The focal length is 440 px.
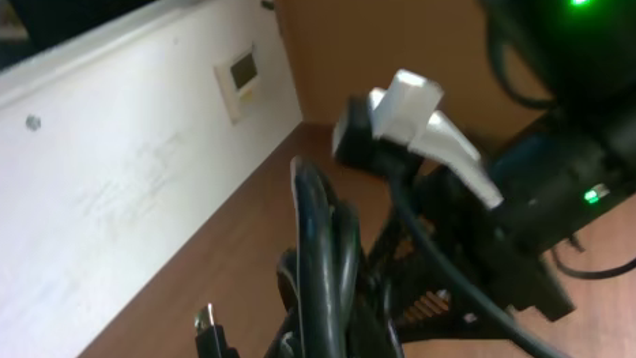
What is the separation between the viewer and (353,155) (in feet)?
0.67

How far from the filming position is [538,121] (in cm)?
21.9

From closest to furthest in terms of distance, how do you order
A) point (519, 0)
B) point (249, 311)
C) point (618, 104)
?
point (519, 0)
point (618, 104)
point (249, 311)

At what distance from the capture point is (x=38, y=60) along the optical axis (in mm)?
613

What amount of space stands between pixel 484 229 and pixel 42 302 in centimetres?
64.5

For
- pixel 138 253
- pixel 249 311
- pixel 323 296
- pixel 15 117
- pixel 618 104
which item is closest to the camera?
pixel 323 296

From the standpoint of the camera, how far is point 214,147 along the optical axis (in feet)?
2.89

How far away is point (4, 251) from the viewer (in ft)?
1.90

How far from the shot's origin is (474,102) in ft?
2.95

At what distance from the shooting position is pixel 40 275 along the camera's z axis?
62.3 cm

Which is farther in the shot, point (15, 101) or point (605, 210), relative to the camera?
point (15, 101)

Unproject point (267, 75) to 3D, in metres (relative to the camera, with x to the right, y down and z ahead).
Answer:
(-0.112, -0.232, 0.988)

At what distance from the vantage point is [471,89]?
88.5cm

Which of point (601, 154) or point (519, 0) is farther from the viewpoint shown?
point (601, 154)

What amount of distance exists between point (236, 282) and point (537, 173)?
0.61 metres

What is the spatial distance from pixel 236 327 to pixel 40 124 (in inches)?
15.28

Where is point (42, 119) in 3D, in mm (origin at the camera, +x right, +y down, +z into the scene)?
(-363, -80, 595)

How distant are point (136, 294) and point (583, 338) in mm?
676

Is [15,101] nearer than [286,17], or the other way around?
[15,101]

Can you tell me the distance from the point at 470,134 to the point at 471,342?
1.666 ft

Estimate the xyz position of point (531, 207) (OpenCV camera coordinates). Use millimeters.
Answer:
(101, 14, 205)

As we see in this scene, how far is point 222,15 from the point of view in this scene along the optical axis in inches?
33.46

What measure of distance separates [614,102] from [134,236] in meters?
0.72
